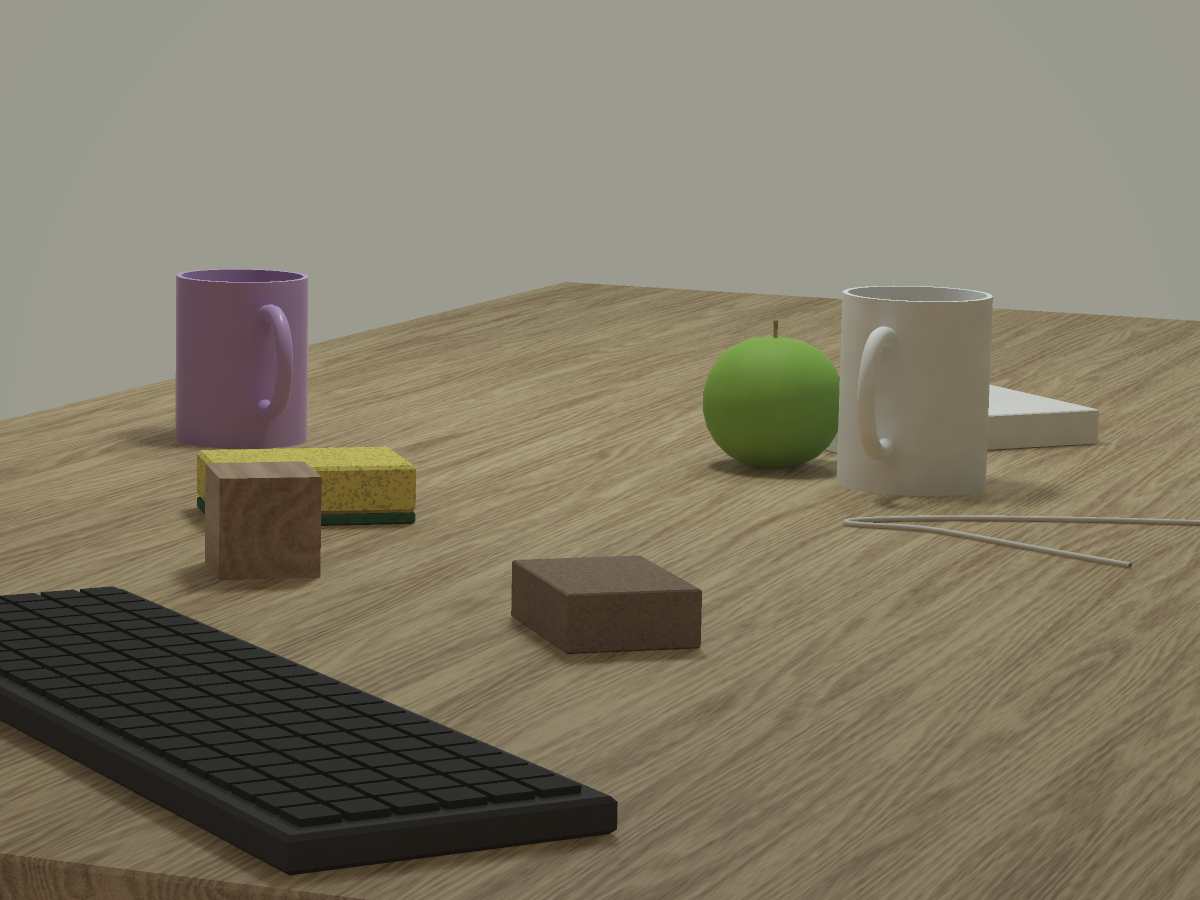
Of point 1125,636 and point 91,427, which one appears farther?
point 91,427

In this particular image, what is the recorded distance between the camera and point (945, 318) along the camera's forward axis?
205.7cm

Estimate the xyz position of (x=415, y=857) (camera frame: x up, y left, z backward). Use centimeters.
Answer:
(-14.0, 6.3, -126.8)

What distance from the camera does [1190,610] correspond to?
175.0cm

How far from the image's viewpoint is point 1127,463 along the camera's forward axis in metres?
2.209

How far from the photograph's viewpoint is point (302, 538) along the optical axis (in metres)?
1.779

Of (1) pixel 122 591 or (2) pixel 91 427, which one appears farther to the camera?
(2) pixel 91 427

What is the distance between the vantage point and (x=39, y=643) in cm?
153.2

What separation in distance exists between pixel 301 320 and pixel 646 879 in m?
0.997

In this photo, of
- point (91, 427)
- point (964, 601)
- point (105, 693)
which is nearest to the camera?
point (105, 693)

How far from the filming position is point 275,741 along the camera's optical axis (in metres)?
1.366

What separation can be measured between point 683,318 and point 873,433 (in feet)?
2.910

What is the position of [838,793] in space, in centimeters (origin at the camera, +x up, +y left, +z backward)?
(-12.8, -8.9, -137.6)

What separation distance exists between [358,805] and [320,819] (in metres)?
0.020

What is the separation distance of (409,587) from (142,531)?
20.1cm

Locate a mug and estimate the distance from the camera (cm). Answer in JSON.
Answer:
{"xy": [241, 358], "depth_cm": 218.0}

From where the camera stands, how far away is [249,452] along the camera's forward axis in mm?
1969

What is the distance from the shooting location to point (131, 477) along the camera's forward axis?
6.804 ft
